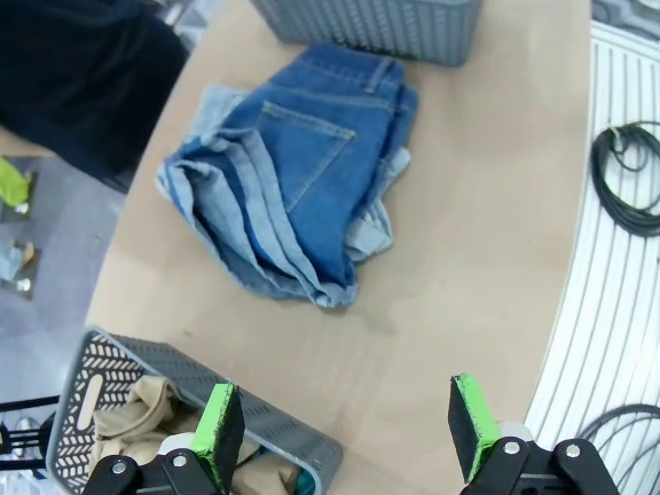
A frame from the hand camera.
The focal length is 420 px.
<question>At what distance from the camera does the floor @ [61, 277] appear?</question>
<answer>Its depth is about 1721 millimetres.</answer>
<question>checking depth order, the spot at [33, 314] or the spot at [143, 80] nearer the camera?</question>
<answer>The spot at [143, 80] is nearer the lens.</answer>
<question>Need depth of the spot at [654, 94] from the camera.</question>
<answer>540 millimetres.</answer>
